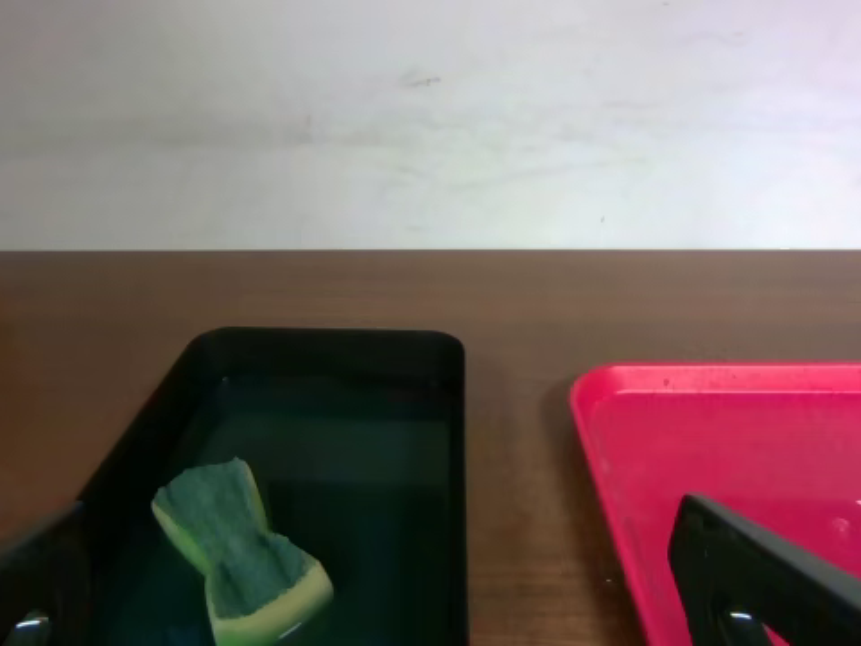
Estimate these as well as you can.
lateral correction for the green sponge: Left
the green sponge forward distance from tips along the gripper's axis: 0.108 m
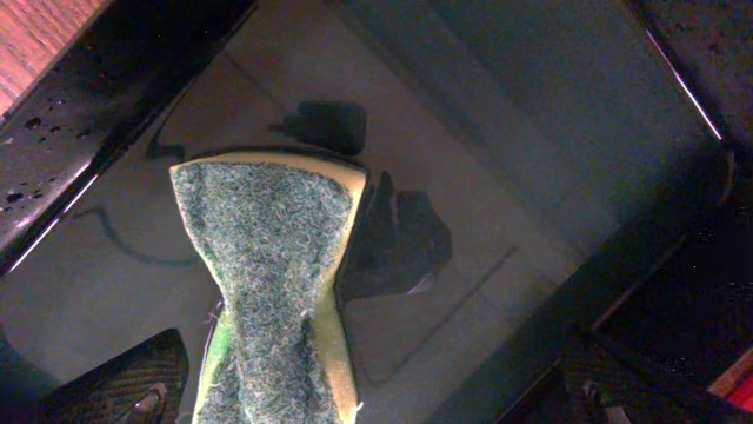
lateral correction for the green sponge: Left
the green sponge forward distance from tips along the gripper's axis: 0.027 m
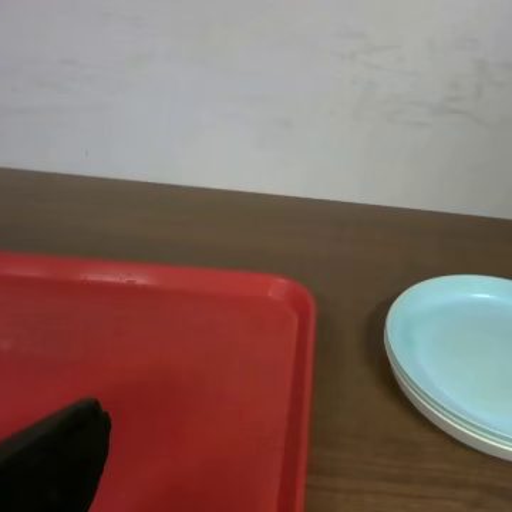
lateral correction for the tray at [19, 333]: Left
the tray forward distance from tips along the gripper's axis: 0.217 m
